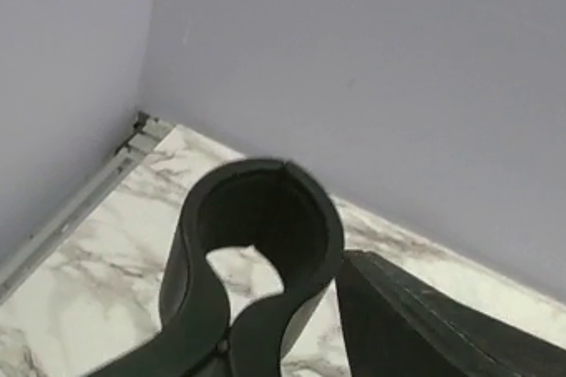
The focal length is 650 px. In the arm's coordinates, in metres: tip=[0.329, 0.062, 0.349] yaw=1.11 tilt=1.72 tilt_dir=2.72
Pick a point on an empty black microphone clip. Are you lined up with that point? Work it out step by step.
Empty black microphone clip: pixel (253, 221)
Where the gripper would land, going straight down: below the image
Offset right in the image ≈ 0.031 m
Offset up in the image ≈ 0.042 m
Image right, in the arm's axes = (cos(yaw), sin(yaw)) = (cos(1.11), sin(1.11)) = (0.445, 0.896)
Image up, in the arm's axes = (-sin(yaw), cos(yaw)) = (-0.896, 0.445)
Move = offset right × image right + offset up × image up = 0.031 × (0.445, 0.896) + 0.042 × (-0.896, 0.445) = (-0.024, 0.046) m
Target = tip + move = (0.329, 0.062) + (-0.024, 0.046) = (0.305, 0.108) m
Length of the move = √((-0.024)² + 0.046²) = 0.052 m
Lined up (within 0.02 m)? 0.052 ≥ 0.02, so no
